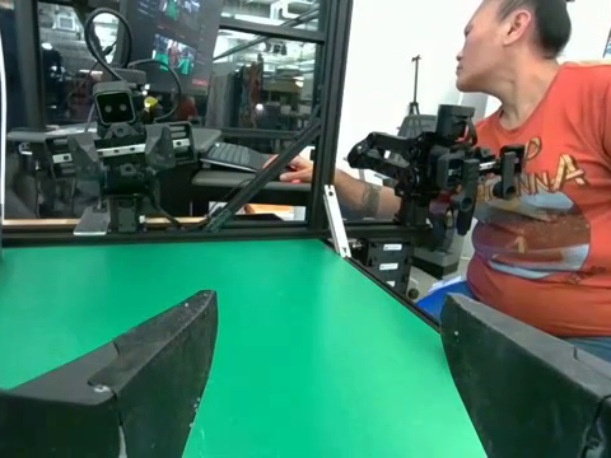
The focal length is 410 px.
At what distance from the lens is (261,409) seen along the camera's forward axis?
13.60 inches

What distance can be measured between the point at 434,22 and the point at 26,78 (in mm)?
2854

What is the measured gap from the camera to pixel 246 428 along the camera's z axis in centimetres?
32.3

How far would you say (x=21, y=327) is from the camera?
1.327 ft

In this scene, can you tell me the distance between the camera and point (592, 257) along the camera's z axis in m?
0.652

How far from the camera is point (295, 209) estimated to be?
2.913 feet

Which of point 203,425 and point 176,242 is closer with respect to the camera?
point 203,425

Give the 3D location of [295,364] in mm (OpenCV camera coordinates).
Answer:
(-10, 136, 411)

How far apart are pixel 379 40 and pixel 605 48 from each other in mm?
1521

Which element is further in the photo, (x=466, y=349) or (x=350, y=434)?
(x=350, y=434)

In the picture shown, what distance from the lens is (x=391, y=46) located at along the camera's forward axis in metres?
3.045

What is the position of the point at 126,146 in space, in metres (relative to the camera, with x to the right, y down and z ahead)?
(-0.235, -0.108, 0.533)

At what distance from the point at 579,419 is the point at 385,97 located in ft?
10.835

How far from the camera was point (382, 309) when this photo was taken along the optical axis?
542mm

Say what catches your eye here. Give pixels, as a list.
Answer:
- orange shirt (570, 216)

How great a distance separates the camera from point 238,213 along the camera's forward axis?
0.847 m

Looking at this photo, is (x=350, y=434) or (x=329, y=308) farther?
(x=329, y=308)

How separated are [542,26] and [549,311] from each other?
1.532ft
